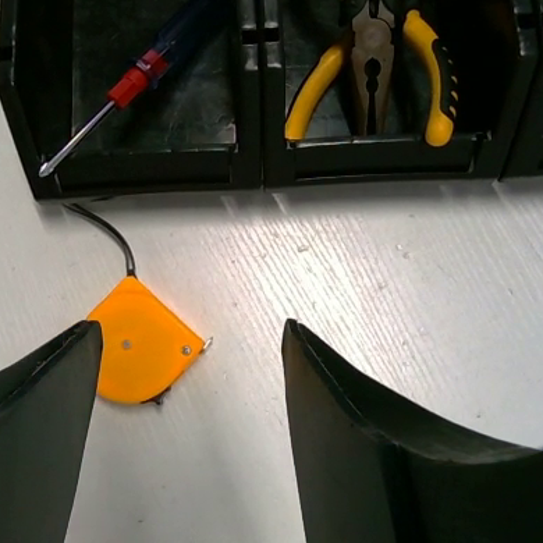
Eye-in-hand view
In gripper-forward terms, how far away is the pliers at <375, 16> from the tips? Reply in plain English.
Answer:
About 7.8 in, forward only.
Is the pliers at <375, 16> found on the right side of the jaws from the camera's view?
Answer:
Yes
